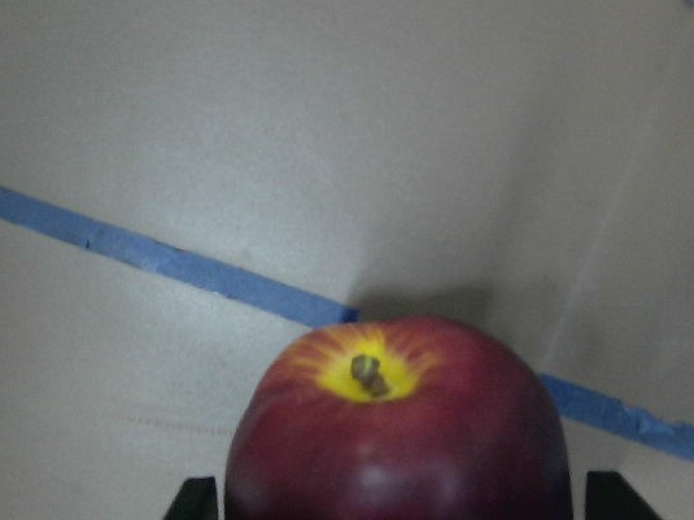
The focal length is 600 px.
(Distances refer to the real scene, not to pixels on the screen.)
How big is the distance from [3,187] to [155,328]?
0.062 meters

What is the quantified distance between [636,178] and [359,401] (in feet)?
0.277

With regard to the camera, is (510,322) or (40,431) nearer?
(510,322)

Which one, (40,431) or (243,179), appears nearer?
(243,179)

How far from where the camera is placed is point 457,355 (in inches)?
5.21

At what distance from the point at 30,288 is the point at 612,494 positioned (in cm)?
17.2

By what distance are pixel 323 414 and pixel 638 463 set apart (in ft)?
0.307

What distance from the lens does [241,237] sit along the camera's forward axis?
0.553 ft

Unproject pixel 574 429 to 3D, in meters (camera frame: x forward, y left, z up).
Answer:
(0.162, -0.062, -0.046)

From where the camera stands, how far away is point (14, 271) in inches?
7.38

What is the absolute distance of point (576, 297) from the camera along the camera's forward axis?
15.3 centimetres

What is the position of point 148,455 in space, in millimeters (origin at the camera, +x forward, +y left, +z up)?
(194, 64, -63)

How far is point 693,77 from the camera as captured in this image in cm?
13.6

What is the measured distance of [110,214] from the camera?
17.6 cm

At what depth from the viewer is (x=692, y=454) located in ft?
0.514

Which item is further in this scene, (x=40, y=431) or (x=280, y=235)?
(x=40, y=431)

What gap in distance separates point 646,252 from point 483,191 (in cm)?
4.2

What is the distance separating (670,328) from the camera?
0.493ft

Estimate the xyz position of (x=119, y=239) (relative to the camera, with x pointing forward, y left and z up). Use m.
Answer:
(0.176, 0.066, 0.006)

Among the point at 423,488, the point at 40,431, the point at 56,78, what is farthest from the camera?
the point at 40,431

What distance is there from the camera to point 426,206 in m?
0.156

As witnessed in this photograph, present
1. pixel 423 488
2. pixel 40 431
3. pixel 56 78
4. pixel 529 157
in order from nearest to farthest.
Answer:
1. pixel 423 488
2. pixel 529 157
3. pixel 56 78
4. pixel 40 431
